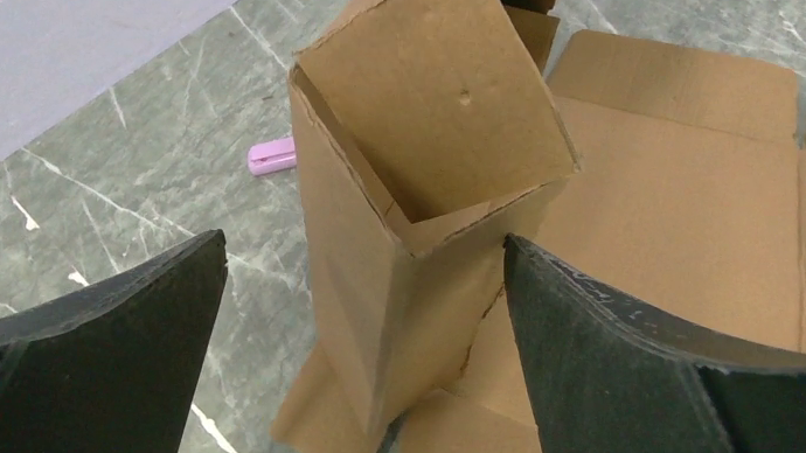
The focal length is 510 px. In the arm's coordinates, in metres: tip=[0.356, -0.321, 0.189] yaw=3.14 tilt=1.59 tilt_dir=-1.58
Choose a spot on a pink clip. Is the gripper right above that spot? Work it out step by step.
Pink clip: pixel (273, 154)
Going straight down, the gripper lands at: (363, 240)
Gap right in the image: about -0.097 m
Gap up in the image: about 0.178 m
Image right, in the arm's axes = (cos(yaw), sin(yaw)) = (cos(3.14), sin(3.14)) = (-1.000, 0.002)
Image up, in the arm's axes = (-sin(yaw), cos(yaw)) = (-0.002, -1.000)
Move = gap right * image right + gap up * image up = -0.097 * (-1.000, 0.002) + 0.178 * (-0.002, -1.000) = (0.097, -0.178) m
New position = tip + move = (0.356, -0.321) + (0.097, -0.178) = (0.453, -0.499) m
Length of the move = sqrt(0.097^2 + (-0.178)^2) = 0.203 m
Lined up (within 0.02 m)? 0.203 >= 0.02, so no
